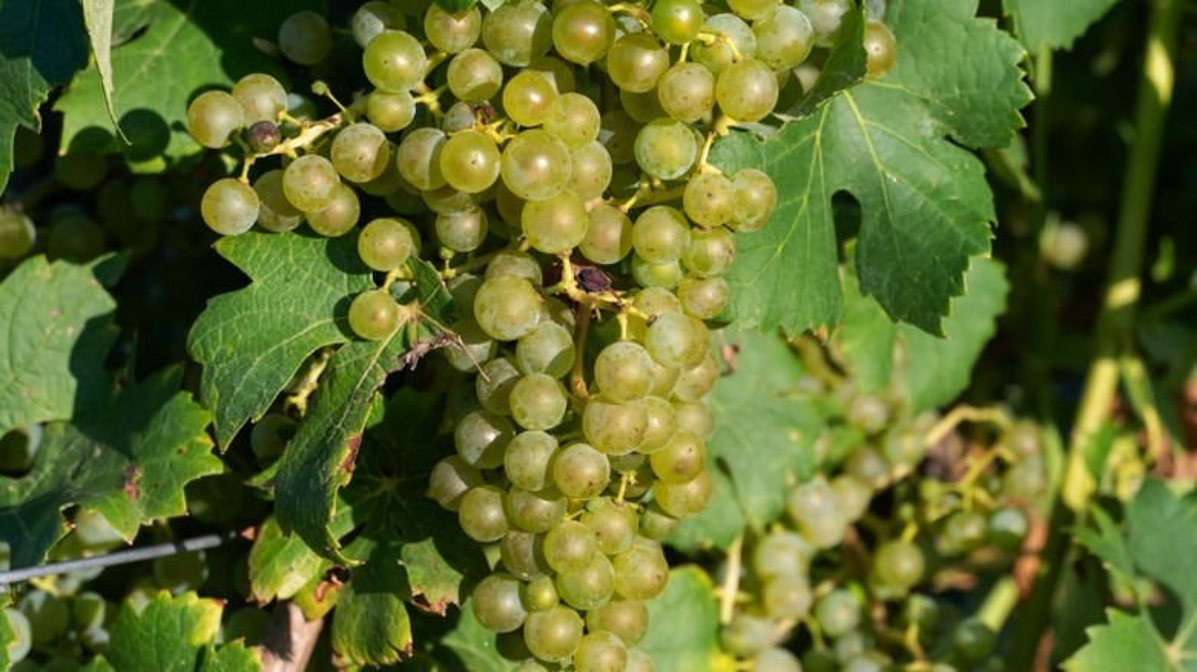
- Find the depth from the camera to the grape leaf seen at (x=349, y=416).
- 40.8 cm
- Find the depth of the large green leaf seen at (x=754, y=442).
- 52.3 cm
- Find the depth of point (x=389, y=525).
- 44.6 cm
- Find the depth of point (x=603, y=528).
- 41.1 cm
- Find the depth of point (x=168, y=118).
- 46.7 cm
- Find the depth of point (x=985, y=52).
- 46.8 cm
